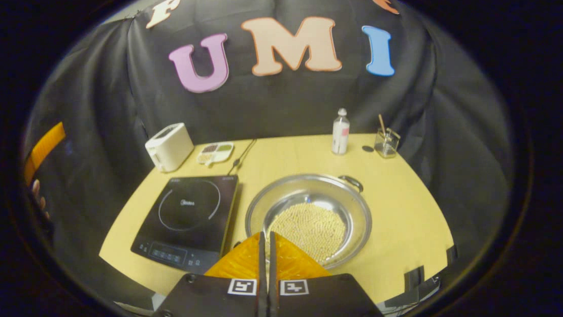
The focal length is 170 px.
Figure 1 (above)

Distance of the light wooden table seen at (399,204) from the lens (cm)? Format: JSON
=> {"value_cm": 38.1}
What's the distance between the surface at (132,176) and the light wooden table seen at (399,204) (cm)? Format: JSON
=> {"value_cm": 123.3}
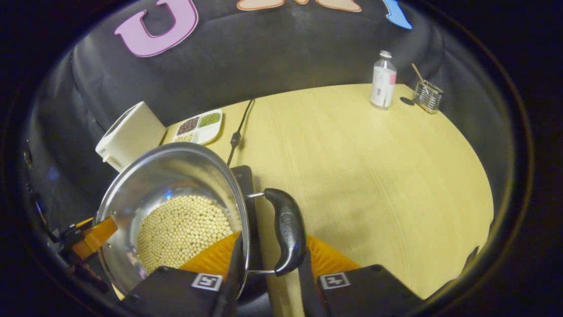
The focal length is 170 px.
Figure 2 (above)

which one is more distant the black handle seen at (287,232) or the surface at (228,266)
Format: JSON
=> {"value": "black handle seen at (287,232)"}
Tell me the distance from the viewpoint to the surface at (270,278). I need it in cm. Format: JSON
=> {"value_cm": 17.1}
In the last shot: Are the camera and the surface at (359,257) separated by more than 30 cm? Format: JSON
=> {"value": false}
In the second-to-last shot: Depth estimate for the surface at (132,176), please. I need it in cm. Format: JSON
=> {"value_cm": 63.3}
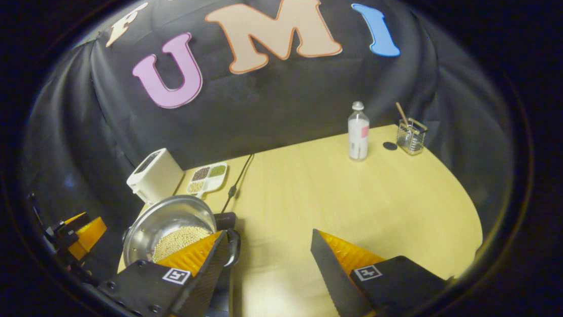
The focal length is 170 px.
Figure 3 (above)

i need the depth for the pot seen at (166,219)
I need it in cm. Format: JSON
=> {"value_cm": 30.6}
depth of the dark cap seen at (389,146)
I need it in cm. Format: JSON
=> {"value_cm": 49.8}
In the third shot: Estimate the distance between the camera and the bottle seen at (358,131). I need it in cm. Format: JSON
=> {"value_cm": 41.4}
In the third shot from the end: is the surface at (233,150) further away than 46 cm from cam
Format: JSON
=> {"value": true}
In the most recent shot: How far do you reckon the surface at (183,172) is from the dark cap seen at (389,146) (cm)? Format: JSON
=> {"value_cm": 83.7}
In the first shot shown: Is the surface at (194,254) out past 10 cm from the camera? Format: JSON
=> {"value": true}
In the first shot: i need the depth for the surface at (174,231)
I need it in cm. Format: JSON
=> {"value_cm": 30.2}
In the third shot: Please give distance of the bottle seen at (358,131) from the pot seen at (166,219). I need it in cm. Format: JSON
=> {"value_cm": 57.4}
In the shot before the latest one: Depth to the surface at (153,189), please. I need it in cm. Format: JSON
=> {"value_cm": 20.3}
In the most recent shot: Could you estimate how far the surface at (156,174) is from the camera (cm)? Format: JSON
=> {"value_cm": 44.7}
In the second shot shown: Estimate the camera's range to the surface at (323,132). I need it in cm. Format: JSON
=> {"value_cm": 34.9}
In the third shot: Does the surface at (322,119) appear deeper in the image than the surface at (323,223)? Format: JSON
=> {"value": true}
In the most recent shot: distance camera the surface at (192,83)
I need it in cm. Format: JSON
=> {"value_cm": 42.3}
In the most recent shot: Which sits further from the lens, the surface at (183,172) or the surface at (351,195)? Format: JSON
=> {"value": "surface at (183,172)"}
